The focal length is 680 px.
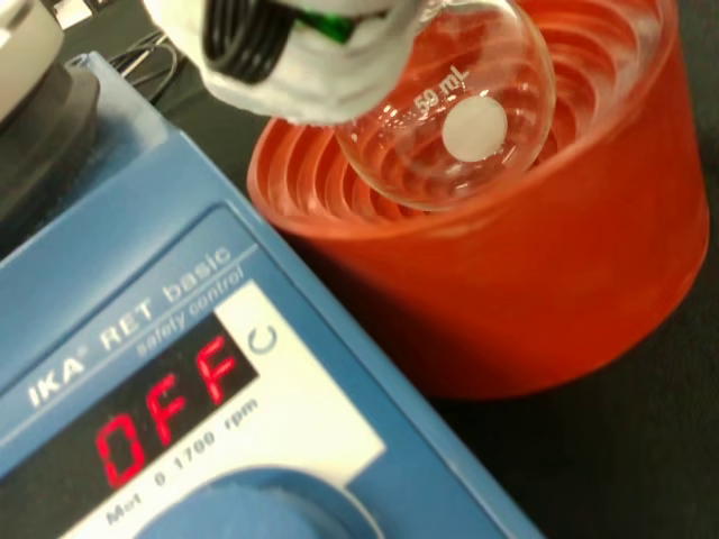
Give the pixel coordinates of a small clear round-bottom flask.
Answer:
(449, 122)

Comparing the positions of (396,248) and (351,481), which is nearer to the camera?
(351,481)

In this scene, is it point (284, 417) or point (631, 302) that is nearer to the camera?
point (284, 417)

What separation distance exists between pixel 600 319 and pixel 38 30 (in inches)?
5.96

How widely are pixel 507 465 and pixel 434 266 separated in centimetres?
4.4

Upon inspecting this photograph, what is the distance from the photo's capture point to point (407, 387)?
0.333 ft

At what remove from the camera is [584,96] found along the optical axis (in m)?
0.15

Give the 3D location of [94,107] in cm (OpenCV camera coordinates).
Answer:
(-7.2, -4.4, 18.7)

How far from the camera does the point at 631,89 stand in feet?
0.38

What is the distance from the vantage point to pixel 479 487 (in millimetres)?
92

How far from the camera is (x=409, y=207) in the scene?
15.1 cm

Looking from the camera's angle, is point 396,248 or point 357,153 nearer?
point 396,248

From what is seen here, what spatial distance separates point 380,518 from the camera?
9.3 cm

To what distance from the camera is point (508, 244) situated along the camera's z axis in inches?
4.62

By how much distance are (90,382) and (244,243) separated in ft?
0.12

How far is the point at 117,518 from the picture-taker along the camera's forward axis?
0.10 meters

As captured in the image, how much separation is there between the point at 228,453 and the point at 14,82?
108mm

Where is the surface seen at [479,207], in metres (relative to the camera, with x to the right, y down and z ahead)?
(0.019, -0.010, 0.112)

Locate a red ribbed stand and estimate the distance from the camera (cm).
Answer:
(529, 282), 12.4 cm
